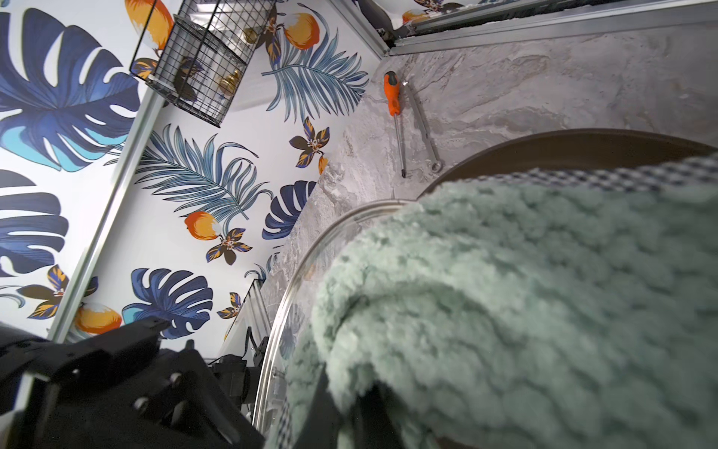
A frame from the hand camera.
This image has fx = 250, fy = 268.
Which has the larger distance to the camera, the wrench at (421, 124) or the spot at (138, 434)?
A: the spot at (138, 434) B: the wrench at (421, 124)
B: the wrench at (421, 124)
Which is more close to camera, the spot at (321, 387) or the spot at (231, 173)?
A: the spot at (231, 173) B: the spot at (321, 387)
B: the spot at (321, 387)
Tell me if the spot at (221, 335) is beyond 100 cm from the camera.
A: Yes B: No
B: No
Distance between the wrench at (421, 124) and the spot at (341, 170) please
A: 14 cm B: 23 cm C: 9 cm
B: 23 cm
Which has the larger distance to the camera, the spot at (533, 85) or the spot at (341, 170)?
A: the spot at (533, 85) B: the spot at (341, 170)
B: the spot at (341, 170)
Please report the distance between the lens and the spot at (178, 278).
A: 39 cm B: 68 cm
B: 68 cm
Find the distance between the spot at (533, 85) and the spot at (178, 278).
A: 336 cm B: 43 cm C: 85 cm D: 169 cm
C: 85 cm
